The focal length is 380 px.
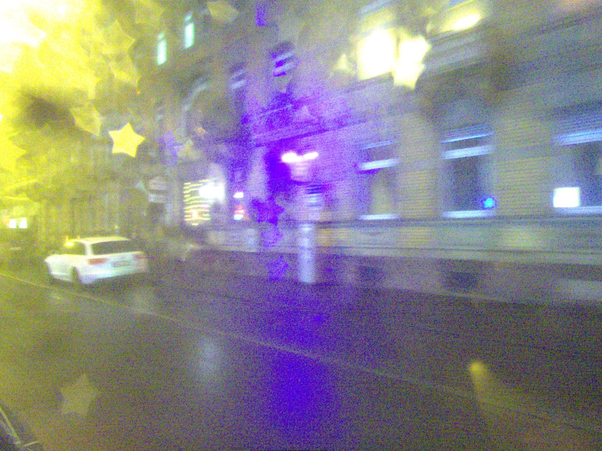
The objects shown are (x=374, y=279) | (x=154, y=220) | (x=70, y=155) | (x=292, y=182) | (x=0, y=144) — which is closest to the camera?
(x=374, y=279)

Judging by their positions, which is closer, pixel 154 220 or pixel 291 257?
pixel 291 257

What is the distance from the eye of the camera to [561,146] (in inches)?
287

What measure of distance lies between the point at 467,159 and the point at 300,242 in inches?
199

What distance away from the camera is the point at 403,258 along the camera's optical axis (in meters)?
9.08

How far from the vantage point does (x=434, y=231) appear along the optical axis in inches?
341

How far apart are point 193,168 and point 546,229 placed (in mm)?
12206

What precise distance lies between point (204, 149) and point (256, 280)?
483 centimetres

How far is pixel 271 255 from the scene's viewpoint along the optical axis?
11957mm

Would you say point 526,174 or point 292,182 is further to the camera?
point 292,182

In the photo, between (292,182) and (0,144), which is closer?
(292,182)

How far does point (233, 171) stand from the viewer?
13.9 meters

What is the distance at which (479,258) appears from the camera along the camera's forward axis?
8005 millimetres

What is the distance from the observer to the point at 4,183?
36969 millimetres

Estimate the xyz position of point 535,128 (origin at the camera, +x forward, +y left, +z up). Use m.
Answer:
(7.40, -4.62, 1.85)

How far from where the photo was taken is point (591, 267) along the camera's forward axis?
6.70 m

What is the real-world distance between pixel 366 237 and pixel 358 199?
105 centimetres

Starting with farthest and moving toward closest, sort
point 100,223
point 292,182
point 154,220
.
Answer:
1. point 100,223
2. point 154,220
3. point 292,182

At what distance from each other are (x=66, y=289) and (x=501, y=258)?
11.8 metres

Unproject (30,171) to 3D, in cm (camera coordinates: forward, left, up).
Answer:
(3045, 2208, 425)

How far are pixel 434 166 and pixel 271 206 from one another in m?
5.61

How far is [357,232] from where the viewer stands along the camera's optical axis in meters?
10.0

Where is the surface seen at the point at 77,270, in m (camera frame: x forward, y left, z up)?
(10.37, 6.19, -1.21)
